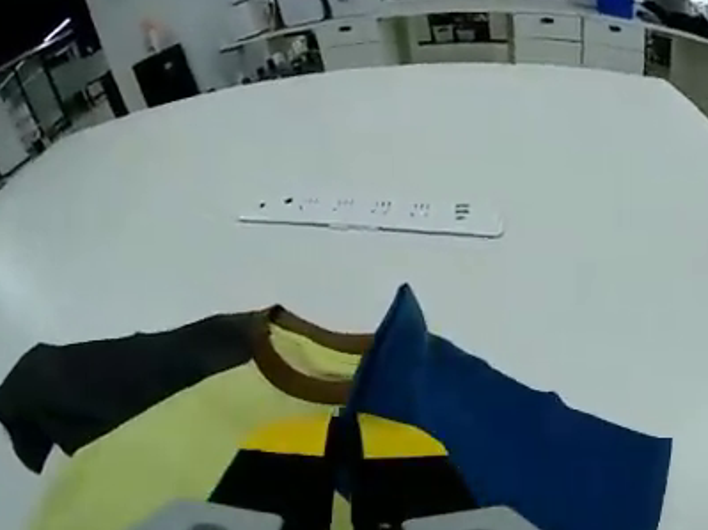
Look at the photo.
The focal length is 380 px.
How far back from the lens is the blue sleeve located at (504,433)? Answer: 20.1 cm.
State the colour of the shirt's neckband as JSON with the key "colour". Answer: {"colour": "brown"}
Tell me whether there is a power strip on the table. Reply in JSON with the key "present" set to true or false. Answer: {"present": true}
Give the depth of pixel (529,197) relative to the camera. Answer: 36.8 cm.
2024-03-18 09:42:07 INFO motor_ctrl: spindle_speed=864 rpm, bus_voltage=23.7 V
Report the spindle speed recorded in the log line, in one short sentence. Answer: The spindle speed was 864 rpm.
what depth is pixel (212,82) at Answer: 235.9 cm.
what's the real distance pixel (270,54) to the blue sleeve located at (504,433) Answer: 304.8 cm.
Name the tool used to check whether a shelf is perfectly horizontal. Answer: A spirit level
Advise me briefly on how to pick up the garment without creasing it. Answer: Grip both shoulders and lift evenly.
